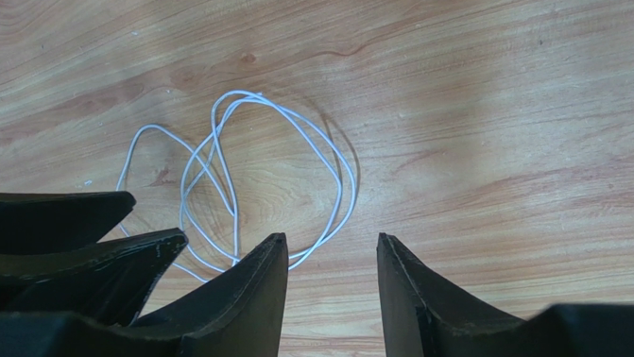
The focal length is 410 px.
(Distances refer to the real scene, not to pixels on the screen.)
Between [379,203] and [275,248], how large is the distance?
122 mm

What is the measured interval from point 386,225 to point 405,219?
0.01 m

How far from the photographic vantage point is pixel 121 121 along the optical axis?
290 mm

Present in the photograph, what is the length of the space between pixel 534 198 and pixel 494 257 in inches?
1.57

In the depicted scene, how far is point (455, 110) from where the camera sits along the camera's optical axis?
20.6 centimetres

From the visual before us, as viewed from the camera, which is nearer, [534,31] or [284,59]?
[534,31]

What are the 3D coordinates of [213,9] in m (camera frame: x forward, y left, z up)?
(0.238, 0.059, 0.096)

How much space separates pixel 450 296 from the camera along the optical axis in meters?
0.09

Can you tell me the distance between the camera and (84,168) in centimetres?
31.9

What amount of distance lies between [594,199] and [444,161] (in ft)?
0.24

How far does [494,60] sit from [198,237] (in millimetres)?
224

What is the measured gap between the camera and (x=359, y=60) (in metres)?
0.22

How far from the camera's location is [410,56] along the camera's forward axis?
20.6 centimetres

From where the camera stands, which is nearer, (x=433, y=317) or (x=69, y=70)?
(x=433, y=317)

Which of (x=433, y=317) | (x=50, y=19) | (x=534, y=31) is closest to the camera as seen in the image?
(x=433, y=317)

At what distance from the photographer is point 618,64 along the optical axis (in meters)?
0.17

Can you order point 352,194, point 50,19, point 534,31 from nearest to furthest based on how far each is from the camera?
point 534,31 → point 352,194 → point 50,19

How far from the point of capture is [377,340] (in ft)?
0.88

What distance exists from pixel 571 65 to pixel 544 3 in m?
0.03

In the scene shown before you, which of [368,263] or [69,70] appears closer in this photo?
[368,263]

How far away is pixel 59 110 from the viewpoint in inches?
12.16

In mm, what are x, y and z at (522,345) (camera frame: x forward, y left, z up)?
(38, -20, -16)

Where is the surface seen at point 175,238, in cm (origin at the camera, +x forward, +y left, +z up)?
(23.3, 8.0, -3.4)
